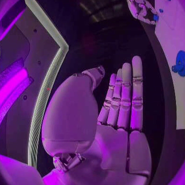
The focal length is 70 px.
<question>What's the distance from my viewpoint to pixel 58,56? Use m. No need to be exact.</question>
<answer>Depth: 1.4 metres.</answer>
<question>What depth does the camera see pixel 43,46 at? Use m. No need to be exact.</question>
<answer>Roughly 1.1 metres.</answer>
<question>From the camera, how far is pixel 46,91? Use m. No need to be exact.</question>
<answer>Roughly 1.3 metres from the viewpoint.</answer>
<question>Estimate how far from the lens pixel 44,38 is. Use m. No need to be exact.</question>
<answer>I'd estimate 1.1 metres.</answer>
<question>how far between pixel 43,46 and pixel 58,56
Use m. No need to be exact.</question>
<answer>The distance is about 0.5 metres.</answer>
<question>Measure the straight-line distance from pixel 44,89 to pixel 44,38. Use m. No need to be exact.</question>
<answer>Around 1.0 metres.</answer>
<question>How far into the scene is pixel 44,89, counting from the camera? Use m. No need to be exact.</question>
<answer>Its depth is about 1.2 metres.</answer>
